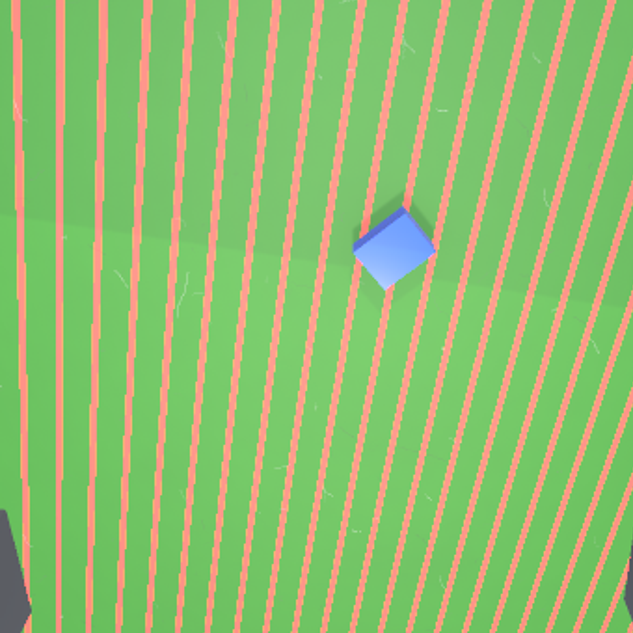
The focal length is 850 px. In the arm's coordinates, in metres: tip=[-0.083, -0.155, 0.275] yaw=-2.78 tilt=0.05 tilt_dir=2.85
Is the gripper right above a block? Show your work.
Block: pixel (393, 248)
Spot straight below the gripper: (333, 149)
Offset right in the image ≈ 0.028 m
Offset up in the image ≈ -0.047 m
Image right, in the arm's axes = (cos(yaw), sin(yaw)) = (cos(-2.78), sin(-2.78)) = (-0.935, -0.354)
Image up, in the arm's axes = (-sin(yaw), cos(yaw)) = (0.354, -0.935)
Move = offset right × image right + offset up × image up = 0.028 × (-0.935, -0.354) + (-0.047) × (0.354, -0.935) = (-0.043, 0.034) m
Goal = tip + move = (-0.083, -0.155) + (-0.043, 0.034) = (-0.126, -0.121) m
Length of the move = √((-0.043)² + 0.034²) = 0.055 m
Lined up (within 0.02 m)? 0.055 ≥ 0.02, so no
